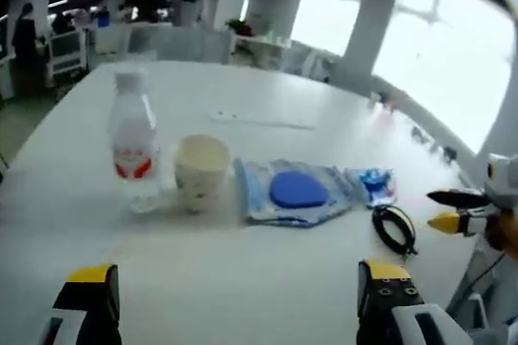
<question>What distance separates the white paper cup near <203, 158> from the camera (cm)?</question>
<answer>~24.7 centimeters.</answer>
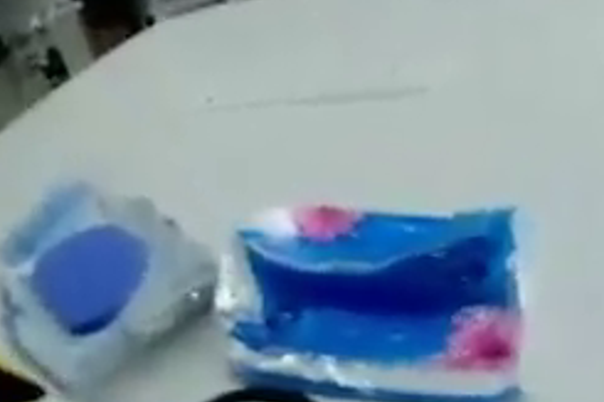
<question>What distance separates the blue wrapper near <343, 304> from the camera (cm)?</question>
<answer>~22.7 centimeters.</answer>
